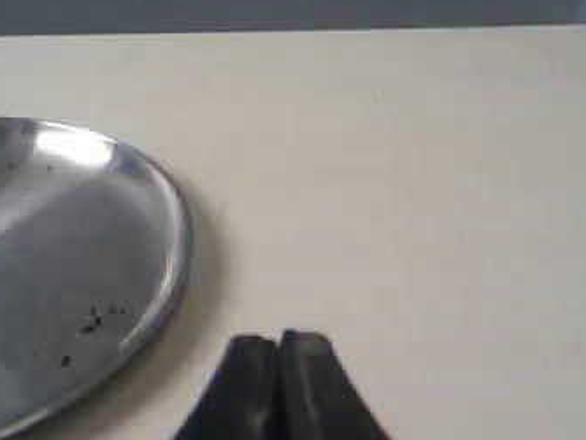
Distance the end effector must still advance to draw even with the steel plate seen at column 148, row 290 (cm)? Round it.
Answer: approx. 25 centimetres
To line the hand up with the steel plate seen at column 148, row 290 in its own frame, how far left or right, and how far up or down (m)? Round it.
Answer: left by 0.06 metres and down by 0.12 metres
